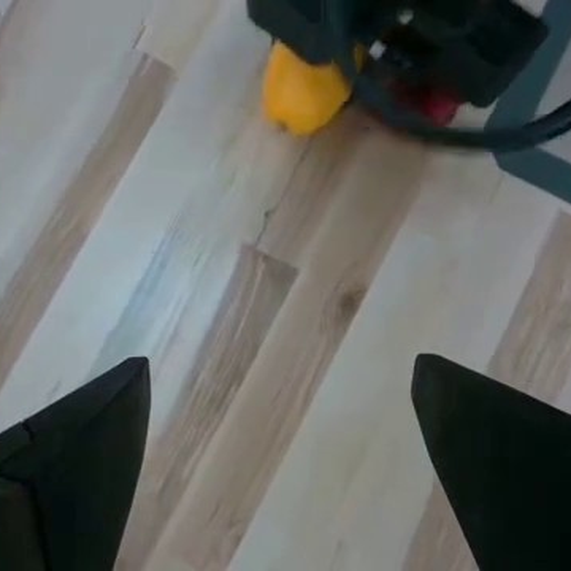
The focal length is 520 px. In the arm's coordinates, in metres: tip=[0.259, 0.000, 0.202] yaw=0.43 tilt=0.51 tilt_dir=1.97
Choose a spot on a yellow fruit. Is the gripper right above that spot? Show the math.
Yellow fruit: at (305, 89)
Where the gripper would land: (247, 377)
Offset right in the image ≈ 0.033 m
Offset up in the image ≈ 0.162 m
Image right, in the arm's axes = (cos(yaw), sin(yaw)) = (cos(0.43), sin(0.43)) = (0.909, 0.417)
Image up, in the arm's axes = (-sin(yaw), cos(yaw)) = (-0.417, 0.909)
Move = offset right · image right + offset up · image up = 0.033 · (0.909, 0.417) + 0.162 · (-0.417, 0.909) = (-0.038, 0.161) m
New position = tip + move = (0.259, 0.000) + (-0.038, 0.161) = (0.221, 0.161) m
Length of the move = √((-0.038)² + 0.161²) = 0.165 m
Lined up (within 0.02 m)? 0.165 ≥ 0.02, so no
